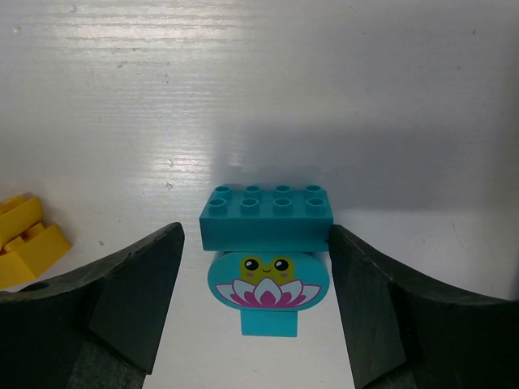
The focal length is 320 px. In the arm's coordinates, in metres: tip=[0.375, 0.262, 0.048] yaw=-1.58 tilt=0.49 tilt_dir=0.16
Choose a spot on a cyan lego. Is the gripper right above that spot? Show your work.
Cyan lego: at (266, 216)
Where the gripper would land: (256, 228)
Error right in the picture ~ 0.004 m
Error up in the picture ~ 0.005 m
Picture right, in the arm's axes = (cos(yaw), sin(yaw)) = (cos(-1.58), sin(-1.58)) = (-0.009, -1.000)
Picture up, in the arm's axes = (-sin(yaw), cos(yaw)) = (1.000, -0.009)
Move = error right * picture right + error up * picture up = 0.004 * (-0.009, -1.000) + 0.005 * (1.000, -0.009) = (0.005, -0.004) m
Goal = tip + move = (0.375, 0.262) + (0.005, -0.004) = (0.380, 0.258) m
Distance to move = sqrt(0.005**2 + (-0.004)**2) = 0.006 m
Lined up (within 0.02 m)? 0.006 < 0.02, so yes
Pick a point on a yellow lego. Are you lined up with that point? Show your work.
Yellow lego: at (24, 239)
Where the gripper would land: (256, 228)
Error right in the picture ~ -0.137 m
Error up in the picture ~ -0.019 m
Picture right, in the arm's axes = (cos(yaw), sin(yaw)) = (cos(-1.58), sin(-1.58)) = (-0.009, -1.000)
Picture up, in the arm's axes = (-sin(yaw), cos(yaw)) = (1.000, -0.009)
Move = error right * picture right + error up * picture up = -0.137 * (-0.009, -1.000) + (-0.019) * (1.000, -0.009) = (-0.018, 0.137) m
Goal = tip + move = (0.375, 0.262) + (-0.018, 0.137) = (0.357, 0.399) m
Distance to move = sqrt((-0.018)**2 + 0.137**2) = 0.138 m
Lined up (within 0.02 m)? 0.138 >= 0.02, so no
